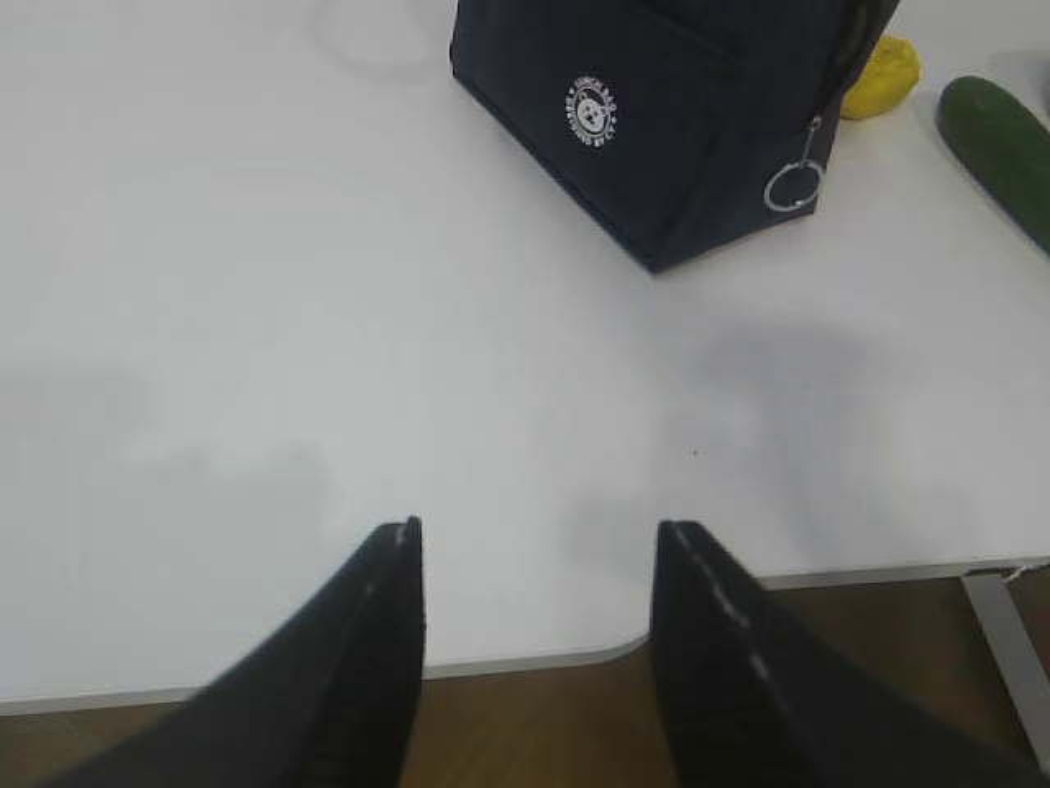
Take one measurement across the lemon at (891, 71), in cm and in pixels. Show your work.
Actual size: about 5.1 cm
Edge pixels: (863, 117), (909, 43)
Apparent size = sqrt((909 - 863)^2 + (117 - 43)^2) = 87 px
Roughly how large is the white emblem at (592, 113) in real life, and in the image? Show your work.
Actual size: about 3.2 cm
Edge pixels: (576, 81), (606, 141)
Apparent size = sqrt((606 - 576)^2 + (141 - 81)^2) = 67 px
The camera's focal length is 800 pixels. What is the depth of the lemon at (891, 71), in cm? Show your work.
Distance = focal length * actual size / apparent size = 800 * 5.1 / 87 = 46.9 cm
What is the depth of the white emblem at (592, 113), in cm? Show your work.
Distance = focal length * actual size / apparent size = 800 * 3.2 / 67 = 38.2 cm
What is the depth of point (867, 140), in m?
0.494
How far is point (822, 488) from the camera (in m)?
0.345
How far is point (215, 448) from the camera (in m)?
0.338
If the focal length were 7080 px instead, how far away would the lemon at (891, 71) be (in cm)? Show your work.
Distance = focal length * actual size / apparent size = 7080 * 5.1 / 87 = 415.0 cm
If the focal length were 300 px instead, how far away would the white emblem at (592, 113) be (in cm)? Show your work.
Distance = focal length * actual size / apparent size = 300 * 3.2 / 67 = 14.3 cm
